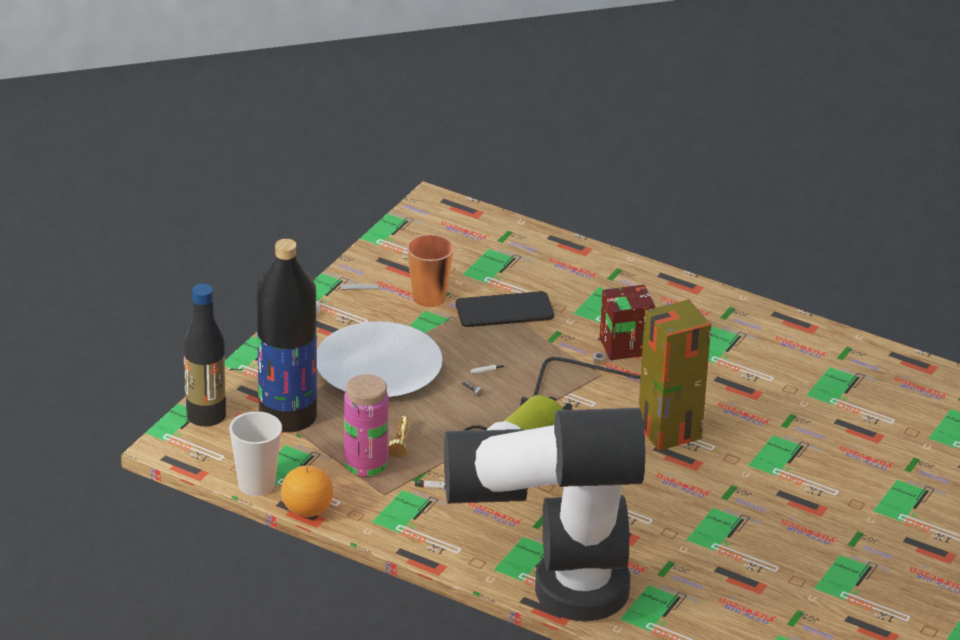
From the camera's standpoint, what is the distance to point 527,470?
428.1 centimetres

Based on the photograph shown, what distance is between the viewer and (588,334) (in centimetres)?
494.6

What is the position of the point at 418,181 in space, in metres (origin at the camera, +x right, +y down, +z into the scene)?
(-0.136, -0.307, 6.973)

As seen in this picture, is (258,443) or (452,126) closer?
(258,443)

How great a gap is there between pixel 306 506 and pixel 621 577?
470 mm

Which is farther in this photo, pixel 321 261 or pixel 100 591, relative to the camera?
pixel 321 261

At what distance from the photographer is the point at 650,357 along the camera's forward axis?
15.276 feet

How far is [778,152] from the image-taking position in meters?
7.108

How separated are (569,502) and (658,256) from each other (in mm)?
2535

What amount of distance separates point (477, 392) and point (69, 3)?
272.5cm

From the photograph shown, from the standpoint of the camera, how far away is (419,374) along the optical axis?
4831 millimetres

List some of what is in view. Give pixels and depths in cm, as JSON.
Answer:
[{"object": "plate", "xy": [380, 356], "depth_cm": 487.4}]

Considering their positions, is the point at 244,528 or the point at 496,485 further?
the point at 244,528

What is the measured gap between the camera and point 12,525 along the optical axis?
5.971 meters

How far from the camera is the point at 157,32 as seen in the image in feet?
24.010

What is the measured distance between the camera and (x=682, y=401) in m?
4.672

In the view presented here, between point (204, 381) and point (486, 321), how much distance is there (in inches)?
19.97

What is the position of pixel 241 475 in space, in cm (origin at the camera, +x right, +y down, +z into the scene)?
(-34.7, 22.6, 458.1)
